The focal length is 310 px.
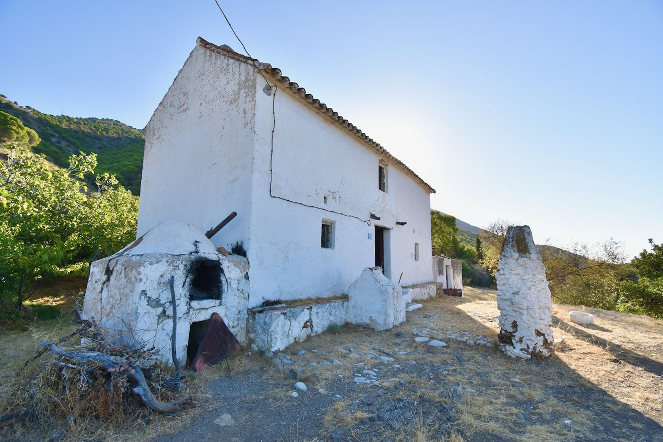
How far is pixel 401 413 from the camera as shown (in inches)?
139

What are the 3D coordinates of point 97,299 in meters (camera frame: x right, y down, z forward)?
(-3.63, 1.22, 4.86)

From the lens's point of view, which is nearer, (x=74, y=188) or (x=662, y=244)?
(x=74, y=188)

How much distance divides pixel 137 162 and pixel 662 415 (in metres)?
37.0

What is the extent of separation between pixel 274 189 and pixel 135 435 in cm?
468

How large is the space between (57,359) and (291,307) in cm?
355

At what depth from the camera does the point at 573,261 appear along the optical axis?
1421 centimetres

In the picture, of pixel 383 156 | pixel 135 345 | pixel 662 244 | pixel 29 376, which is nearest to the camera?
pixel 29 376

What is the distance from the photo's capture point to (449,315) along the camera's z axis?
9.49 metres

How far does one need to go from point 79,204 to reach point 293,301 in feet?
24.3

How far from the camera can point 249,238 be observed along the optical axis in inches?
240

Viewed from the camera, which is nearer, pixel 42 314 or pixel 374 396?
pixel 374 396

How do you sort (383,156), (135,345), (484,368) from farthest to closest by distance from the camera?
(383,156) → (484,368) → (135,345)

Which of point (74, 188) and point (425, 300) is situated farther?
point (425, 300)

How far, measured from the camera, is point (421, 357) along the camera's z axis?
564cm

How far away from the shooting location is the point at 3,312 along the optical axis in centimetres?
723

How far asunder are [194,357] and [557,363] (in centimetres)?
614

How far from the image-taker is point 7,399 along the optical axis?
347 cm

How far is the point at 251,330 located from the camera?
582cm

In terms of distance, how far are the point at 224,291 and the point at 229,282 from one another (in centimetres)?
16

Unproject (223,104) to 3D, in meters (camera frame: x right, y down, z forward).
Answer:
(-2.47, -2.68, 7.17)

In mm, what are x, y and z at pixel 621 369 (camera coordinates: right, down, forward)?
(4834, 2482, 5227)

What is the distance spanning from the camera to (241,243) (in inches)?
243
